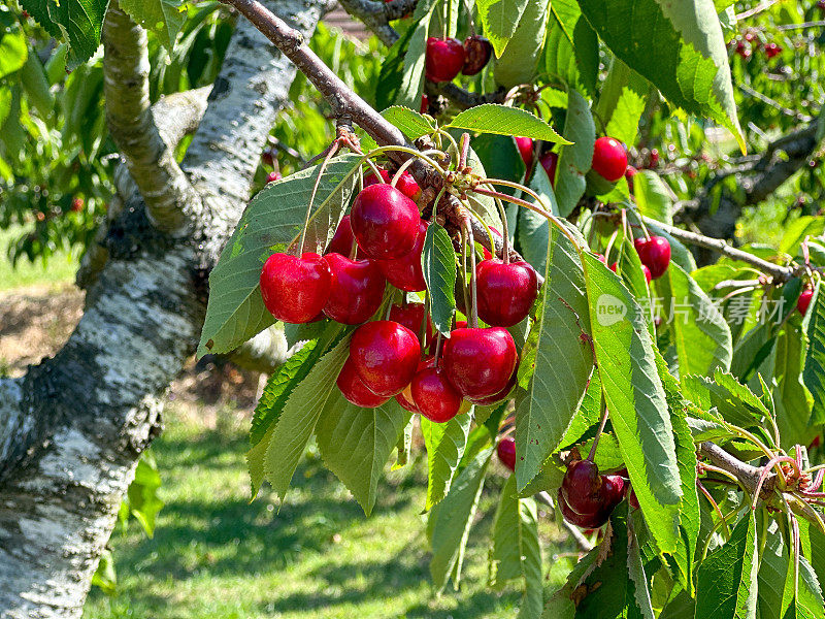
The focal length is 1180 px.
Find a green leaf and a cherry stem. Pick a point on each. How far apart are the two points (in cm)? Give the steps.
Green leaf: at (634, 399), depth ≈ 38.0 cm
Cherry stem: at (315, 193), depth ≈ 39.0 cm
Offset across the image ≈ 12.4 cm
Depth offset = 39.0 − 38.0 = 1.0 cm
Total distance = √(offset across the image² + depth offset²) = √(12.4² + 1.0²) = 12.4 cm
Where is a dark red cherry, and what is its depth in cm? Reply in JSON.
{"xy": [385, 222], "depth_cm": 37.7}
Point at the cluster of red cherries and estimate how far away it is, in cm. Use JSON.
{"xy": [404, 327], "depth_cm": 41.9}
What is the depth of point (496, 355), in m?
0.392
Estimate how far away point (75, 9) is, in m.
0.392
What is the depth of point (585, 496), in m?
0.447
